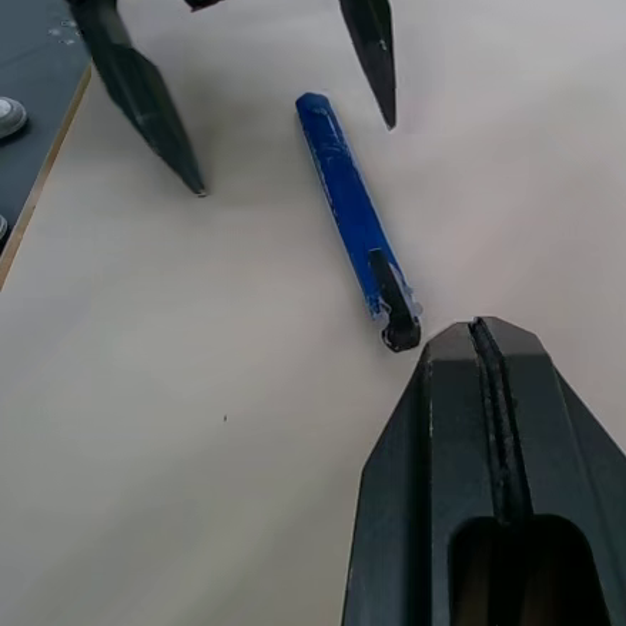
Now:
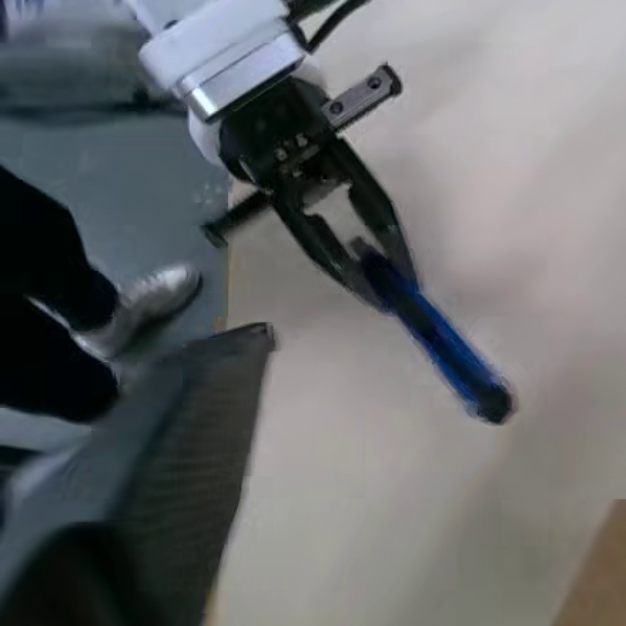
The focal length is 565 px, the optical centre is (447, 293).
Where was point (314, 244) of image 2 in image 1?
moved
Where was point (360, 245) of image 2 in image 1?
moved
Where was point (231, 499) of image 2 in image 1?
on the gripper
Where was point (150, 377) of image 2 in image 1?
on the gripper
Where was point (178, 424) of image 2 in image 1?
on the gripper
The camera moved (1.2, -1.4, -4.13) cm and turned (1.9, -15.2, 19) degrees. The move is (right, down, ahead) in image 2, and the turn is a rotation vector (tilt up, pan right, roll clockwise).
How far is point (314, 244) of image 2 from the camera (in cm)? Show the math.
Match in image 1: it moved, so can't triangulate
Depth ≈ 21.3 cm
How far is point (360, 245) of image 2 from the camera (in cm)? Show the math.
Match in image 1: it moved, so can't triangulate
Depth ≈ 23.6 cm
